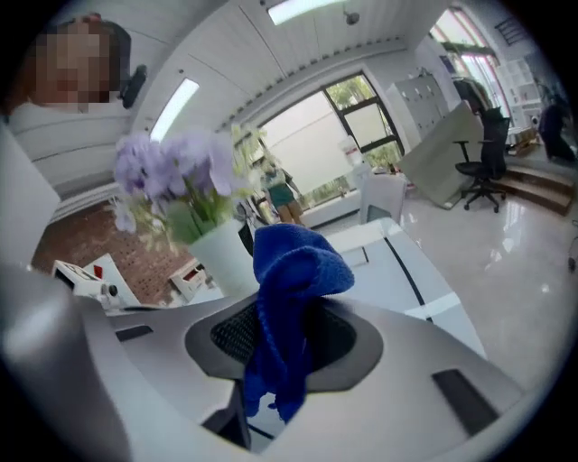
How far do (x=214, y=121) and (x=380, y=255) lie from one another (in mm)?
3372

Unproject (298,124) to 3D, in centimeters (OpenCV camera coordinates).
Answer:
(21.4, -223.7, 249.1)

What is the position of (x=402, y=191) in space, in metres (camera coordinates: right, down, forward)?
(0.413, -0.135, 0.403)

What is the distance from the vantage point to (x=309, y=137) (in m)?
2.568

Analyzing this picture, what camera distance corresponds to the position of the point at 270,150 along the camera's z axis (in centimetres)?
288.2

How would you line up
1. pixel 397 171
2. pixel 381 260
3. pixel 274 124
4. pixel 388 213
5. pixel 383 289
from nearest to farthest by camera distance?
pixel 383 289, pixel 381 260, pixel 388 213, pixel 397 171, pixel 274 124

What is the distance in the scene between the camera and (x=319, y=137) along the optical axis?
251.5 cm

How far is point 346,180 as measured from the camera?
277.1cm

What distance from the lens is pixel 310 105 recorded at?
7.345 ft

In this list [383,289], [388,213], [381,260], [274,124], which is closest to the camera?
[383,289]

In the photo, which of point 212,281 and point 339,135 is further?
point 339,135

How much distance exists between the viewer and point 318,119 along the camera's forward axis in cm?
234.6

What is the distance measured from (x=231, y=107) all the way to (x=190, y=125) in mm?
864

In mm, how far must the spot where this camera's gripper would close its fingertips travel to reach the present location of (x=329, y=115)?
3293

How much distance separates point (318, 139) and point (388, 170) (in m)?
1.553

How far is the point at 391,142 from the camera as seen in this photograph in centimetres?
210.9

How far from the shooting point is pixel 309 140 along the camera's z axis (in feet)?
8.512

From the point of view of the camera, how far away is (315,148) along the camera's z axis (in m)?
2.638

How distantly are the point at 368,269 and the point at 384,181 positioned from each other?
0.509m

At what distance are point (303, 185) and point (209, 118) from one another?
2.437m

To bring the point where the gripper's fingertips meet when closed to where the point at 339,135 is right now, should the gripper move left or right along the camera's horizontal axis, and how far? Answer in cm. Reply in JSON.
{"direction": "right", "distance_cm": 104.2}

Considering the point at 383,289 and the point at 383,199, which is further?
the point at 383,199

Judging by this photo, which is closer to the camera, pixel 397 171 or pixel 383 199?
pixel 383 199

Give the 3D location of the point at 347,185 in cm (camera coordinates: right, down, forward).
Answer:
(130.0, -96.4, 281.4)

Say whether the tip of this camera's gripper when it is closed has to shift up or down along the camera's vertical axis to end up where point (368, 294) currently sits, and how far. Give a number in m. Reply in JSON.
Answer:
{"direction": "down", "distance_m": 0.059}

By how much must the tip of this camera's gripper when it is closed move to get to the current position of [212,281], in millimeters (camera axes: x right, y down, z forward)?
(-356, 202, 476)

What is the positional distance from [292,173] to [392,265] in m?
3.086
